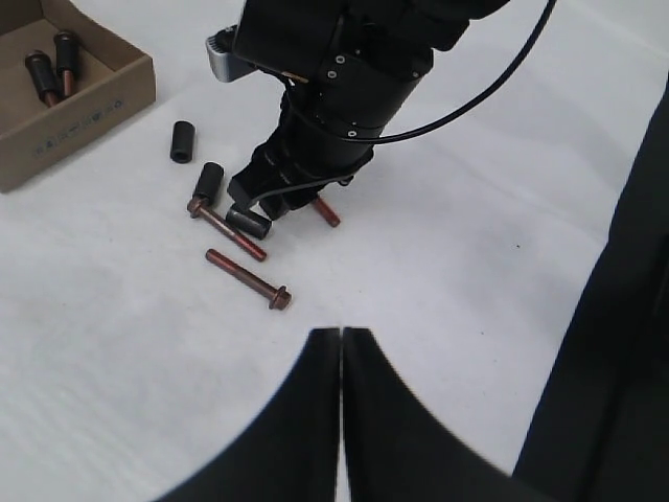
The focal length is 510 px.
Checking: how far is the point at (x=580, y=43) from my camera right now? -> I'd estimate 0.670 metres.
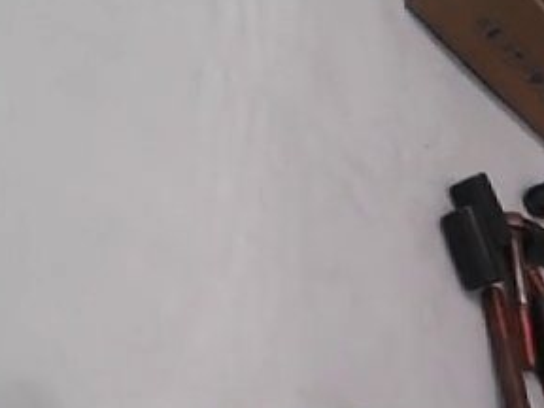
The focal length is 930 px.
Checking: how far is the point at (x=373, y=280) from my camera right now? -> I'd estimate 0.336 metres.
